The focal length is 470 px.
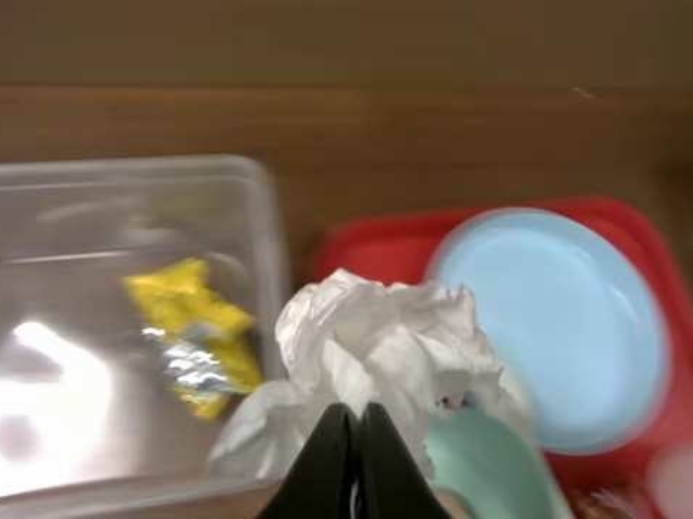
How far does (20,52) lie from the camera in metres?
0.380

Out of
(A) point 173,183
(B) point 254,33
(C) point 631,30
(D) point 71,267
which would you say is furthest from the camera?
(C) point 631,30

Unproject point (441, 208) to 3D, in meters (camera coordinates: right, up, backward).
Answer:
(0.082, 0.044, -0.403)

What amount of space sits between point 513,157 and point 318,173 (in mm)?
184

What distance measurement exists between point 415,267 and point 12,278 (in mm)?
298

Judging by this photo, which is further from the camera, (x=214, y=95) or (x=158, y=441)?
(x=214, y=95)

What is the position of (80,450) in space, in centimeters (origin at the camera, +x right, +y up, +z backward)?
(-17.1, -12.3, -30.3)

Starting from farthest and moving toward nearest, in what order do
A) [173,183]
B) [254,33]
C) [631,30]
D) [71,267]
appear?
[631,30]
[254,33]
[71,267]
[173,183]

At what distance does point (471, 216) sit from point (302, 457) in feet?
1.132

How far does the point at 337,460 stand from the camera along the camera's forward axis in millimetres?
69

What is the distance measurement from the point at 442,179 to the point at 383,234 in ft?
0.272

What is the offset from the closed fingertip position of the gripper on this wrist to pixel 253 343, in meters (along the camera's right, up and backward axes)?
(-0.064, -0.023, -0.221)

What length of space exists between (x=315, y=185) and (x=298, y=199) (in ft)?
0.068

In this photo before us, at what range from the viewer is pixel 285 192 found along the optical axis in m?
0.394

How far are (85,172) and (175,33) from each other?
167 millimetres

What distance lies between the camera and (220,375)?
30.7 centimetres

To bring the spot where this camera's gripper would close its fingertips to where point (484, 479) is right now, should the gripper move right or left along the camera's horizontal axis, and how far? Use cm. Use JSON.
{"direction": "right", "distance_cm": 8.8}

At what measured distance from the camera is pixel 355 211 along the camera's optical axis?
0.394 m

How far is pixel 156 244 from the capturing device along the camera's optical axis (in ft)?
1.178

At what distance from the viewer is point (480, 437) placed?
30.1cm

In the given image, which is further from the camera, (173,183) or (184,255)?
(184,255)

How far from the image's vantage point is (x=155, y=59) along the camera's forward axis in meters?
0.401

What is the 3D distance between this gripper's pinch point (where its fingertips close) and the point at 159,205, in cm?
25.8

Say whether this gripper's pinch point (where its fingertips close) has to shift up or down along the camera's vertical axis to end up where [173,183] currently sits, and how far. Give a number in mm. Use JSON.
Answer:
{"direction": "up", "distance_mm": 80}

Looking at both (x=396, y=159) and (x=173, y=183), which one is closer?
(x=173, y=183)

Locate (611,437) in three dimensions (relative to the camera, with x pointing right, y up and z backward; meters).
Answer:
(0.190, -0.128, -0.327)

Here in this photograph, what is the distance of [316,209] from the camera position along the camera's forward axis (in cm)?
39.1
